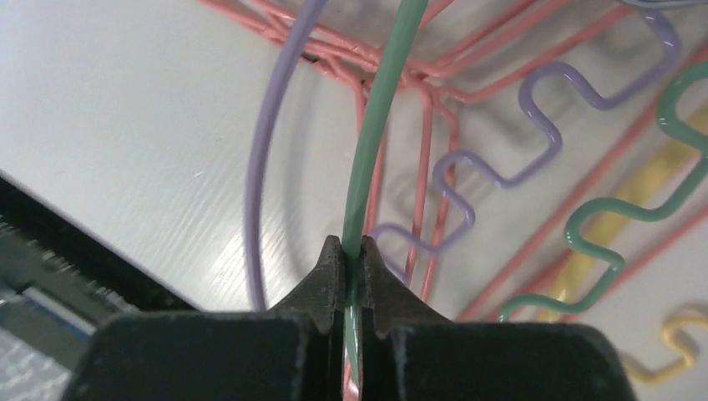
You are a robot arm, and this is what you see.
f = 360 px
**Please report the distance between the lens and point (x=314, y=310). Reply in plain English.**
Point (x=314, y=310) has a depth from the camera of 3.0 inches.

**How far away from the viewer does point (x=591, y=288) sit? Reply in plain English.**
The range from the camera to point (x=591, y=288) is 7.4 inches.

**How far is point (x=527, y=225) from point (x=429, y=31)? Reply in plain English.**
Point (x=527, y=225) and point (x=429, y=31) sit about 4.1 inches from each other.

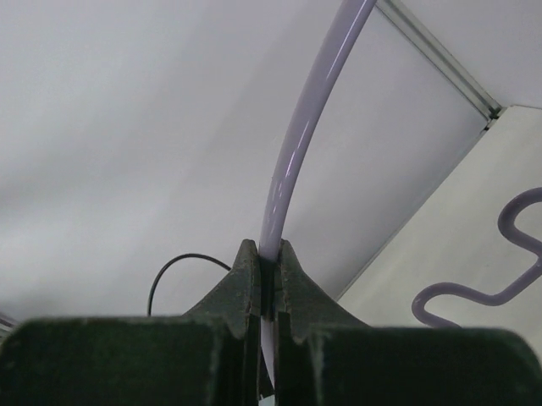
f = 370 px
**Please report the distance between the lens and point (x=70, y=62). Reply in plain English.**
Point (x=70, y=62) has a depth from the camera of 26.0 inches.

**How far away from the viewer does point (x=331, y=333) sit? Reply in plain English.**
The range from the camera to point (x=331, y=333) is 1.3 inches.

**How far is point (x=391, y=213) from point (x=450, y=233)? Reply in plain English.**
Point (x=391, y=213) and point (x=450, y=233) sit about 8.1 inches from each other.

